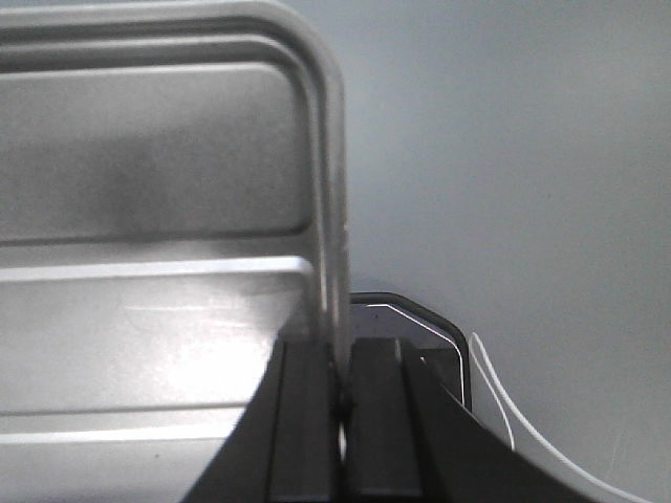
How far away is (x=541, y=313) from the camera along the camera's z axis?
37.96 inches

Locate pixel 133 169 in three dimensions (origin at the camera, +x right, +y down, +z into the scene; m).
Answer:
(-0.049, -0.016, 0.127)

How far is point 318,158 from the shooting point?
0.413ft

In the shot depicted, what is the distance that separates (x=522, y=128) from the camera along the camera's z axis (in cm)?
96.9

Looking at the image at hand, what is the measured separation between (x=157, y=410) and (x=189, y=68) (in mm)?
84

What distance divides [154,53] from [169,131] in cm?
1.7

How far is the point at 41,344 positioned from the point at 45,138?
5.0 centimetres

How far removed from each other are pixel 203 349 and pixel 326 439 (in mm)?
53

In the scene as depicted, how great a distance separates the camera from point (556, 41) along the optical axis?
37.77 inches

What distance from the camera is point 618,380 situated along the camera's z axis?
973 millimetres

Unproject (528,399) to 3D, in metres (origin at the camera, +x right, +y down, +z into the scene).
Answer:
(0.353, 0.302, 0.954)

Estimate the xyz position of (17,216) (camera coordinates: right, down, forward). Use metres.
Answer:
(-0.079, -0.004, 0.131)

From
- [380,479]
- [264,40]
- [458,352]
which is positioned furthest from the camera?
[458,352]

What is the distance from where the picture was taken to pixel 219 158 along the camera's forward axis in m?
0.13

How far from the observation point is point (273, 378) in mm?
99

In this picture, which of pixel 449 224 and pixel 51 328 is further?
pixel 449 224

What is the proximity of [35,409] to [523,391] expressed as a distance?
3.130 feet

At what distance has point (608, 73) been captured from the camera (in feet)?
3.25

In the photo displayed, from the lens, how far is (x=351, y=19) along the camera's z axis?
96.9 cm

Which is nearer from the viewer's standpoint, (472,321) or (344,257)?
(344,257)

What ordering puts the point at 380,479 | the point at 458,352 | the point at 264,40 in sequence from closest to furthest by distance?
the point at 380,479 < the point at 264,40 < the point at 458,352

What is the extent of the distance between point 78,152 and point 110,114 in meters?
0.01

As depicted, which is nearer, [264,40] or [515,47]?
[264,40]
